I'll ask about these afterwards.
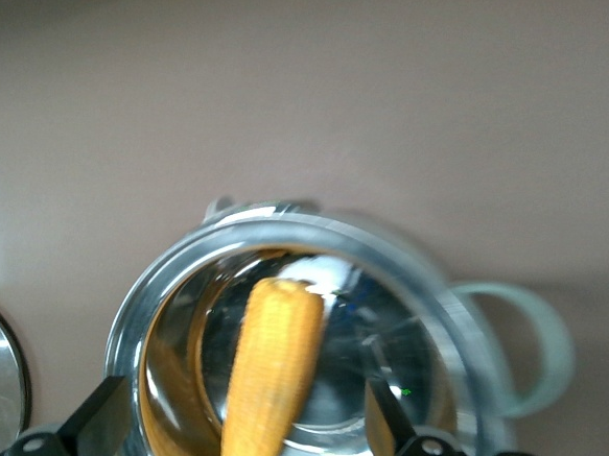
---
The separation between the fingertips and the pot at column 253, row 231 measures 11 cm.
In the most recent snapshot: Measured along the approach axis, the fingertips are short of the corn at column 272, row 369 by 10 cm.
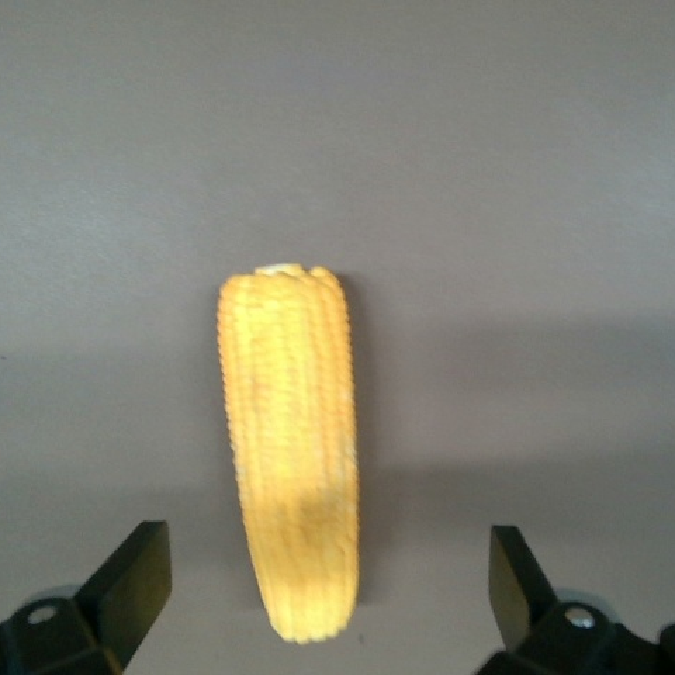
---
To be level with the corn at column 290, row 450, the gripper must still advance 4 cm.
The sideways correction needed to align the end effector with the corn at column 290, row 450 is 2 cm left.
